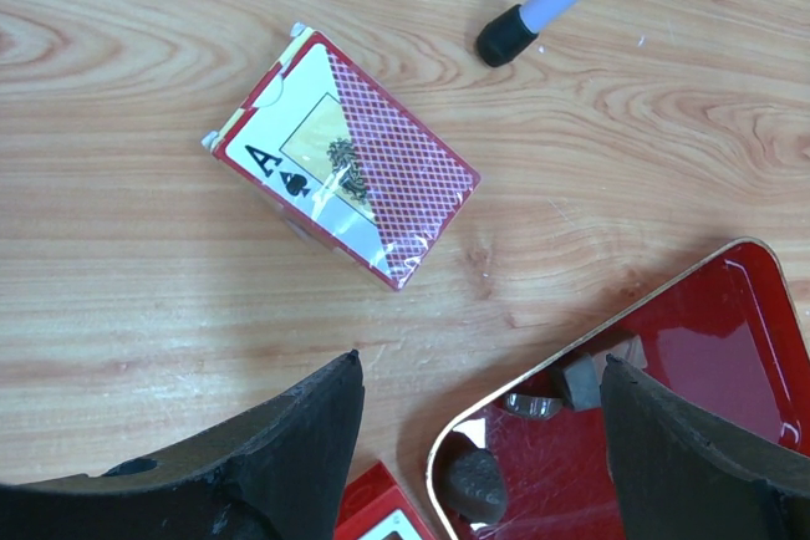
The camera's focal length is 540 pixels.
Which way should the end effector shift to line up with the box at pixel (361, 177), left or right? left
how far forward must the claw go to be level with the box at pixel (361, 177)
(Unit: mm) 99
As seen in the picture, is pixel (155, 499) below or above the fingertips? below
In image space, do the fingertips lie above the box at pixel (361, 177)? no
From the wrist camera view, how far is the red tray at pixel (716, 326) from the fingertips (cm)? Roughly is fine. 22
